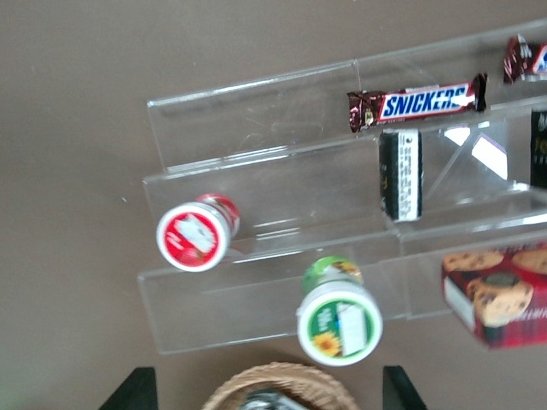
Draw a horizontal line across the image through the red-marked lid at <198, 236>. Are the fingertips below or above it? Below
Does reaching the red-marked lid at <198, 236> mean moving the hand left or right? Left
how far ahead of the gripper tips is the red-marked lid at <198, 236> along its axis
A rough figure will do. About 15 cm
